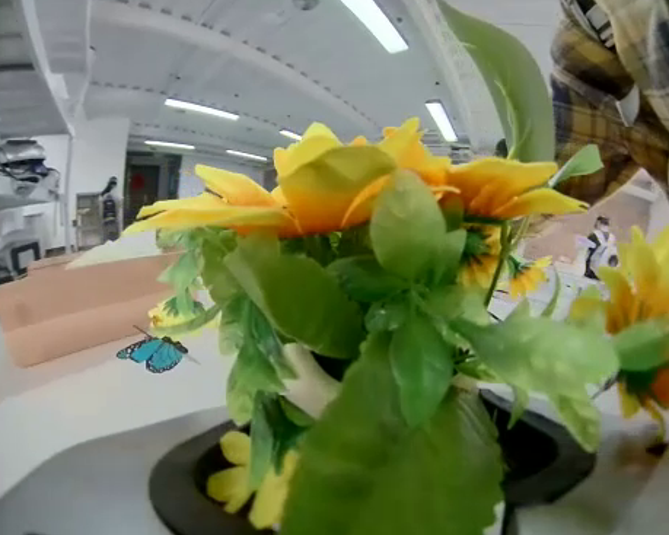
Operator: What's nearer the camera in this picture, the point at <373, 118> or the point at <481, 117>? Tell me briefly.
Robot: Closer: the point at <481, 117>
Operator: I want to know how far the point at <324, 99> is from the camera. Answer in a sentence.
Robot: It's about 3.09 m away.
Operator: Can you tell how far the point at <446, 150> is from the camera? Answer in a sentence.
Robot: It's roughly 3.76 m from the lens.
